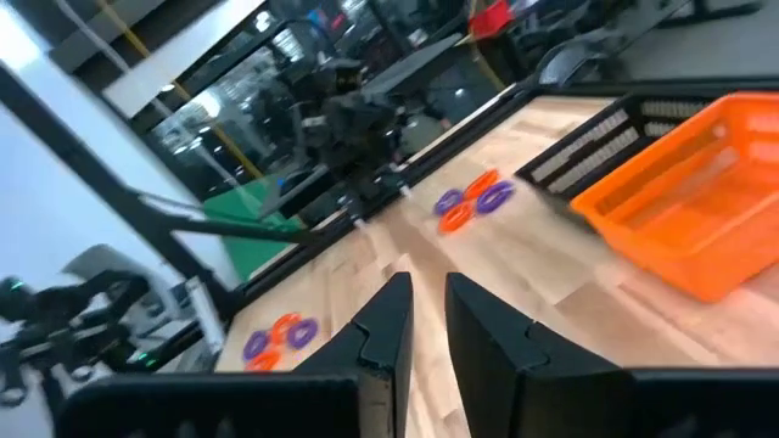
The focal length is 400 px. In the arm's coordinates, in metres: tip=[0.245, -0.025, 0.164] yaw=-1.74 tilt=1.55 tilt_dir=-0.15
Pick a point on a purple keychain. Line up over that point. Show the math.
Purple keychain: pixel (496, 195)
Spot straight below the gripper: below the picture
Offset right in the picture ≈ 0.038 m
Offset up in the picture ≈ 0.409 m
Picture right, in the arm's axes = (cos(yaw), sin(yaw)) = (cos(-1.74), sin(-1.74)) = (-0.168, -0.986)
Picture up, in the arm's axes = (-sin(yaw), cos(yaw)) = (0.986, -0.168)
Move = offset right × picture right + offset up × picture up = 0.038 × (-0.168, -0.986) + 0.409 × (0.986, -0.168) = (0.397, -0.106) m
New position = tip + move = (0.245, -0.025) + (0.397, -0.106) = (0.642, -0.131) m
Length of the move = √(0.397² + (-0.106)²) = 0.411 m
Lined up before the move (within 0.02 m)? 0.411 ≥ 0.02, so no
